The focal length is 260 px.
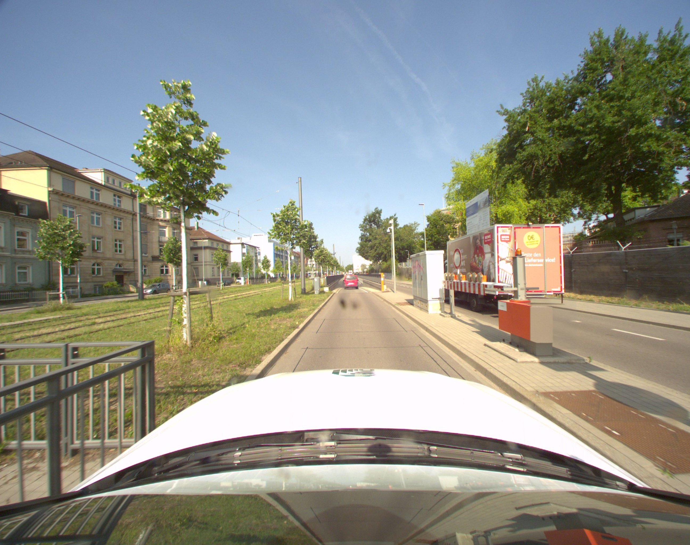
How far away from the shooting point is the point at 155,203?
5.39 meters

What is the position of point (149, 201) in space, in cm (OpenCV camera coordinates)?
(-417, -143, 537)

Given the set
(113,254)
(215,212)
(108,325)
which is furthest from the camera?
(113,254)

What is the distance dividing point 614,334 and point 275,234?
14.9 metres

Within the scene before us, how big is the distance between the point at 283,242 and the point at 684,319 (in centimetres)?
1578

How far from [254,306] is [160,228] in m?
49.5

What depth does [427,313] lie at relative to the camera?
8949mm

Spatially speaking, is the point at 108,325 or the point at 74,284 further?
the point at 74,284

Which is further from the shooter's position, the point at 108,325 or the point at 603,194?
the point at 603,194

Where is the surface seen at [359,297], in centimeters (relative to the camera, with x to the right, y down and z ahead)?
(71, 186, 1847)

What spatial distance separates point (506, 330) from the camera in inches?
179

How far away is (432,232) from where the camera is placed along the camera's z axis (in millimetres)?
61634

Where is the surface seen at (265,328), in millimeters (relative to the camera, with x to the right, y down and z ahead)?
(-2330, 1570, 7154)

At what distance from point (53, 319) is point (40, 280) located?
30330 millimetres

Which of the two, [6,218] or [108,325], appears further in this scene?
[6,218]

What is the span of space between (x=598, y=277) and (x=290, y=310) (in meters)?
14.3

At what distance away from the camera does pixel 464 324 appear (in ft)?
22.9

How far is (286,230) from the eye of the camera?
15663 millimetres

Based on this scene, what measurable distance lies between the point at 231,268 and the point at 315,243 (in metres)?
53.8

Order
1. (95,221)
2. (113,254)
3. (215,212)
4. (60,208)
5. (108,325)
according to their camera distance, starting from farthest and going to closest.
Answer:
1. (113,254)
2. (95,221)
3. (60,208)
4. (108,325)
5. (215,212)

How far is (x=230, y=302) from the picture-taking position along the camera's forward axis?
17.1 meters

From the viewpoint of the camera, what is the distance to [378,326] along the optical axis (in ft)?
25.2

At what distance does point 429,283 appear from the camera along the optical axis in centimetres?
899
